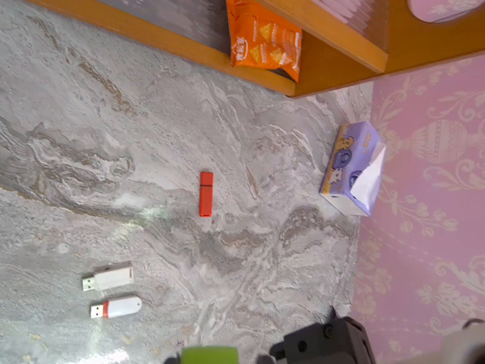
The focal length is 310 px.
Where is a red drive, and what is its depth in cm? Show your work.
Location: (206, 182)
Endpoints: (205, 216), (206, 172)
Span in the image = sqrt((206 - 205)^2 + (216 - 172)^2) = 44 px
Physical span ≈ 5.5 cm
Depth = focal length * physical span / span in the image = 310 * 5.5 / 44 = 38.8 cm
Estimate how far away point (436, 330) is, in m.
0.580
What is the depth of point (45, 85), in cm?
28.9
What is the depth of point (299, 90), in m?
0.457
